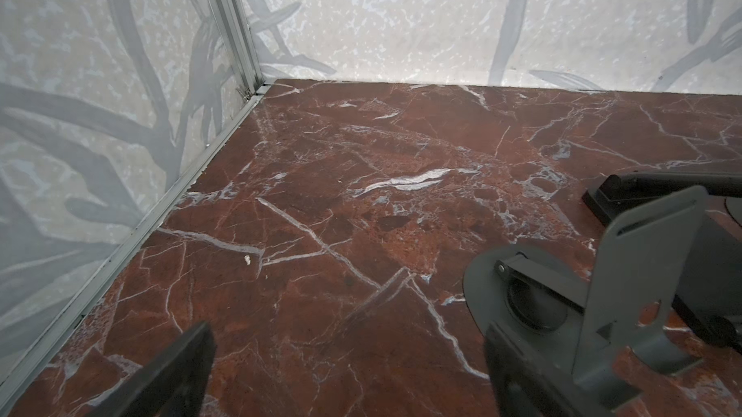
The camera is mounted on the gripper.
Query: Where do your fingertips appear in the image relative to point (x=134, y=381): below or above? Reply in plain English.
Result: In the image, the fingertips are above point (x=134, y=381).
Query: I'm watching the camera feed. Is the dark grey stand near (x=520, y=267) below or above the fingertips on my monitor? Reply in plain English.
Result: The dark grey stand near (x=520, y=267) appears above the fingertips in the photo.
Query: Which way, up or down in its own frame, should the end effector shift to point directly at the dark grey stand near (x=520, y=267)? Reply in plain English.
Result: Move down.
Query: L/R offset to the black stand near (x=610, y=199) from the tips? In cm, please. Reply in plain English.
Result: It comes to 21.4 centimeters right.
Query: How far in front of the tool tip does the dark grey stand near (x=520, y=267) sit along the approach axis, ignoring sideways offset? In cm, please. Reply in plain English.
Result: Looks like 7.2 centimeters.
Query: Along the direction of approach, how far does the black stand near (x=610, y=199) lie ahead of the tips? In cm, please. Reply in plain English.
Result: The black stand near (x=610, y=199) is 12.8 centimeters ahead.
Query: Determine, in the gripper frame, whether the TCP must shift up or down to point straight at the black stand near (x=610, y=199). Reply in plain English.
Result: It's down in the gripper's frame.
